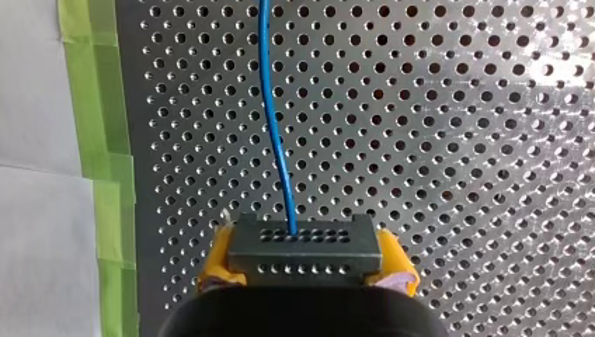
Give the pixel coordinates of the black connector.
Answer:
(305, 246)

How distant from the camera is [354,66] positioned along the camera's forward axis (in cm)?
33.3

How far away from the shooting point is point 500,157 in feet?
1.088

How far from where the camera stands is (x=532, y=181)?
0.333 metres

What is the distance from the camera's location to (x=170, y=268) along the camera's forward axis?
1.330 ft

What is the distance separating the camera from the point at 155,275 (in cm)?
41.1

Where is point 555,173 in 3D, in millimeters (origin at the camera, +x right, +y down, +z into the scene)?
(200, -5, 333)

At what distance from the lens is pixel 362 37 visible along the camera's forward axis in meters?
0.322

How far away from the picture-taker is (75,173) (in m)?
0.392

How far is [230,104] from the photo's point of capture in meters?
0.352

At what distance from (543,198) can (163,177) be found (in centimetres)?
31.9

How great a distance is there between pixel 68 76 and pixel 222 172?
0.155 metres

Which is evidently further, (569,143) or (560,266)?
(560,266)

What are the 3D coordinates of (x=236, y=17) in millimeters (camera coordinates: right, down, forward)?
(-49, -127, 332)

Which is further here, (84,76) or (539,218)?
(84,76)

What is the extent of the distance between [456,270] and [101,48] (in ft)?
1.161

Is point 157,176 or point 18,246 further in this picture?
point 18,246
